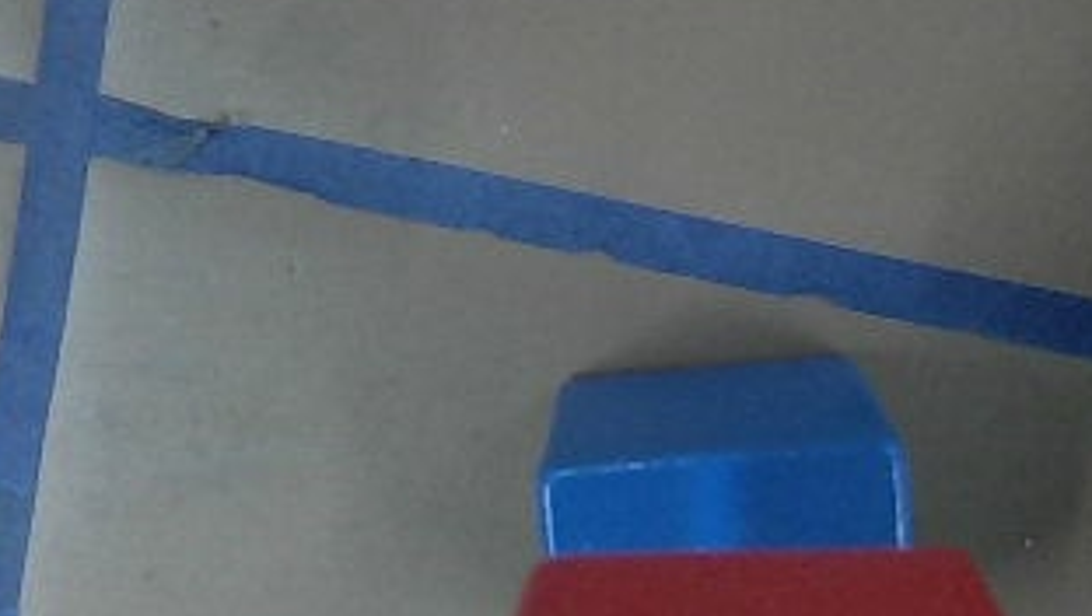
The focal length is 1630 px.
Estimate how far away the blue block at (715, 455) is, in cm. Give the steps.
Physical span ≈ 4.8 cm
Edge pixels: (545, 460), (902, 451)
Span in pixels = √((902 - 545)² + (460 - 451)²) = 357 px
Distance = focal length · physical span / span in pixels = 1630 · 4.8 / 357 = 21.9 cm
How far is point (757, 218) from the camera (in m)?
0.258
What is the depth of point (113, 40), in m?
0.252
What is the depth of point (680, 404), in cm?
24.3
